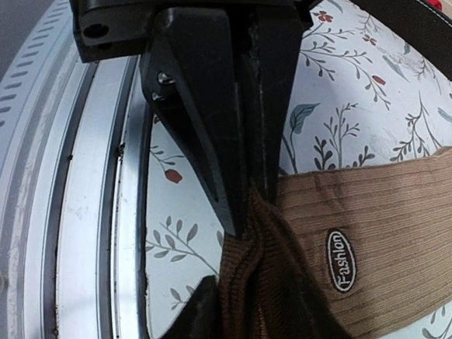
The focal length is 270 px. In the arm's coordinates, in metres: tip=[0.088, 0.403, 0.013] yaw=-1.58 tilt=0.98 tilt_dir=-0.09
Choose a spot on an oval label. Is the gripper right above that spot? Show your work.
Oval label: pixel (340, 257)
Spot straight below the gripper: (251, 286)
Error right in the image ≈ 0.038 m
Error up in the image ≈ 0.009 m
Image right, in the arm's axes = (cos(yaw), sin(yaw)) = (cos(-1.58), sin(-1.58)) = (-0.009, -1.000)
Image up, in the arm's axes = (-sin(yaw), cos(yaw)) = (1.000, -0.009)
Move = error right * image right + error up * image up = 0.038 * (-0.009, -1.000) + 0.009 * (1.000, -0.009) = (0.009, -0.038) m
Goal = tip + move = (0.088, 0.403) + (0.009, -0.038) = (0.097, 0.365) m
Distance to move = sqrt(0.009^2 + (-0.038)^2) = 0.039 m
Lined up (within 0.02 m)? 0.039 >= 0.02, so no
